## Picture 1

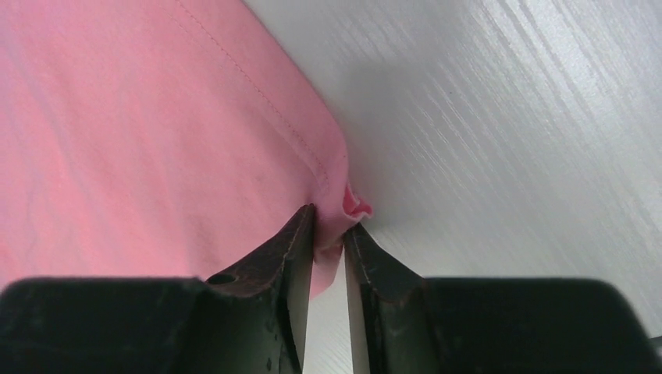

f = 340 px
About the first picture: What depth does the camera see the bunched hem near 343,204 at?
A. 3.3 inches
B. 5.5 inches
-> B
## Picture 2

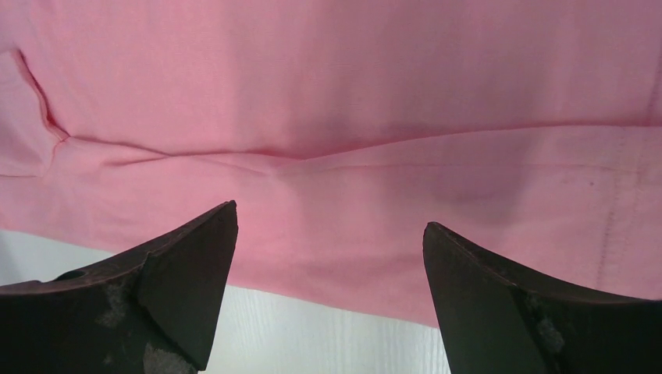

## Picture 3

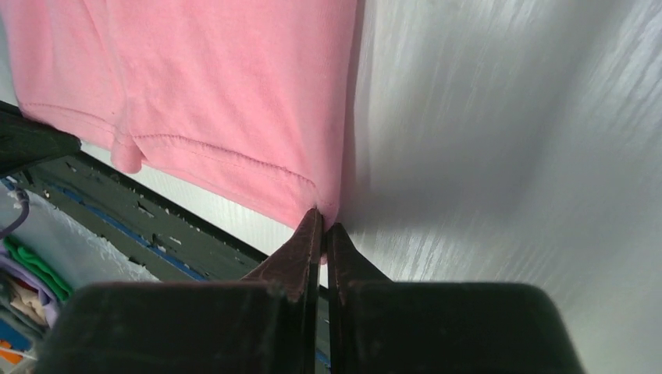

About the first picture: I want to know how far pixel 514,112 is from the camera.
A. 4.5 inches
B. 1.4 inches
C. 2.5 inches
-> A
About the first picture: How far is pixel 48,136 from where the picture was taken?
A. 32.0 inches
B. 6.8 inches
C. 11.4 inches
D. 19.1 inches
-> B
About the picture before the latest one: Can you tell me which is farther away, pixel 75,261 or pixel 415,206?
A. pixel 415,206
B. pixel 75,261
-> B
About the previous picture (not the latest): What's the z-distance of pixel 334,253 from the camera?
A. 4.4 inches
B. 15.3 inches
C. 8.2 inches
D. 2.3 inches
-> C
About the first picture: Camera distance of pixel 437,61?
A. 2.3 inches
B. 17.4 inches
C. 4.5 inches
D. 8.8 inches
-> C
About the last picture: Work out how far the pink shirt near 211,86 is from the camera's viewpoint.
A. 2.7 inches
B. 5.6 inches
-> B
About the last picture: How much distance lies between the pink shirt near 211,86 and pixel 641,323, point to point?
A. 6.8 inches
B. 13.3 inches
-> A
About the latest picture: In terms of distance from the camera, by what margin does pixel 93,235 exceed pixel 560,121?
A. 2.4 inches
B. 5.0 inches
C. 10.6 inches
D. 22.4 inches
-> C
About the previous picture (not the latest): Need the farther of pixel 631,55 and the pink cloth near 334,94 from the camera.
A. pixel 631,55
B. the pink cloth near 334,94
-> B
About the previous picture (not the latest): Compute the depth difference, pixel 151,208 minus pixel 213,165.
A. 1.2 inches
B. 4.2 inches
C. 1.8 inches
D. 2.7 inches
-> C
